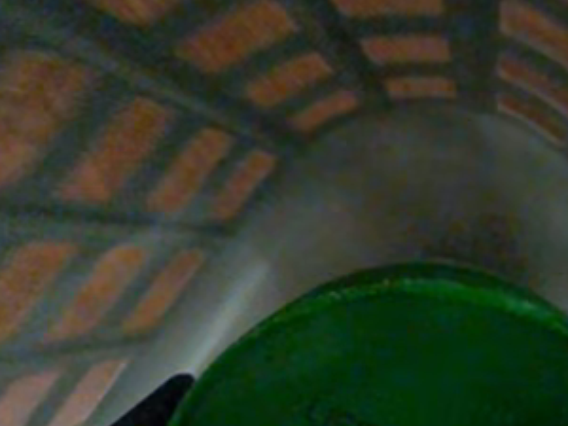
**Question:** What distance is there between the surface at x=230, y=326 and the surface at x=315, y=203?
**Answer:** 1.7 inches

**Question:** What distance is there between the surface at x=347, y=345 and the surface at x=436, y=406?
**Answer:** 0.5 inches

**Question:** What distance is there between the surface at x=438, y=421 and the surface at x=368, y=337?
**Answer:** 0.5 inches

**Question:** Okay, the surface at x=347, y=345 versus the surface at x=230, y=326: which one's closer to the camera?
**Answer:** The surface at x=347, y=345

